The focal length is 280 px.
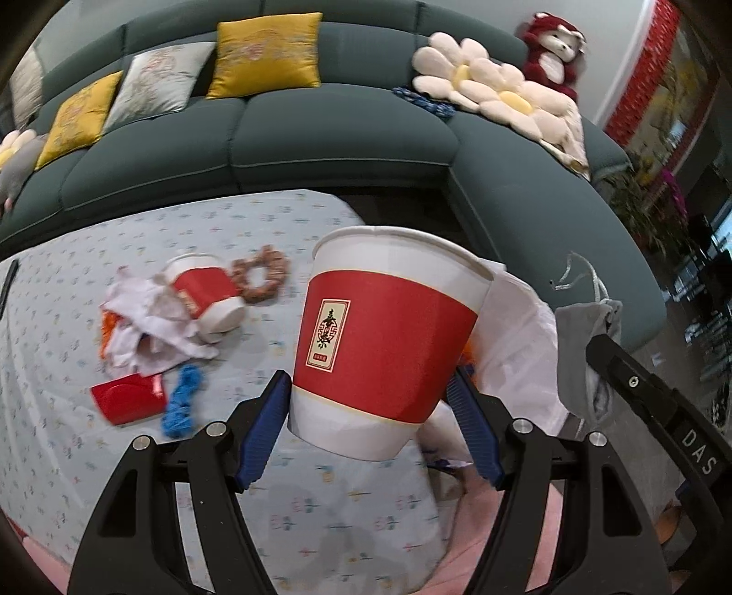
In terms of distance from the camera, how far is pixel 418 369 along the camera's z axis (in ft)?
0.318

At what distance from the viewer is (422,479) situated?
0.760 feet

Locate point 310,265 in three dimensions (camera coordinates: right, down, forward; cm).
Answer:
(-7.1, -4.0, 34.9)

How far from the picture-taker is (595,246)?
59.2 cm

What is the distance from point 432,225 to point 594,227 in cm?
64.0

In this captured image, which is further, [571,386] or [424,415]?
[571,386]

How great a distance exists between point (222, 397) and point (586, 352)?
1.002 ft

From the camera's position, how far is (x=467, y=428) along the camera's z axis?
9.0 centimetres

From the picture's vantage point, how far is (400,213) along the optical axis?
1108 mm

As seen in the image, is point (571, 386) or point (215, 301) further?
point (215, 301)

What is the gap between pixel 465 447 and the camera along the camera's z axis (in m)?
0.230

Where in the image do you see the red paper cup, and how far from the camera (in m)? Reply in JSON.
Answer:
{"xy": [389, 339], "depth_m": 0.096}

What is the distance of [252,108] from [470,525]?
1.104 metres

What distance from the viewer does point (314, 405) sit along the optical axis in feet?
0.310

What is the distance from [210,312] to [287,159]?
60.6cm

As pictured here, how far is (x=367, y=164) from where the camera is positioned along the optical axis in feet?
2.517

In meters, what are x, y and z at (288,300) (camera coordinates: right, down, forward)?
(-0.090, 0.004, 0.318)

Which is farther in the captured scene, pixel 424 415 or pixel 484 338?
pixel 484 338
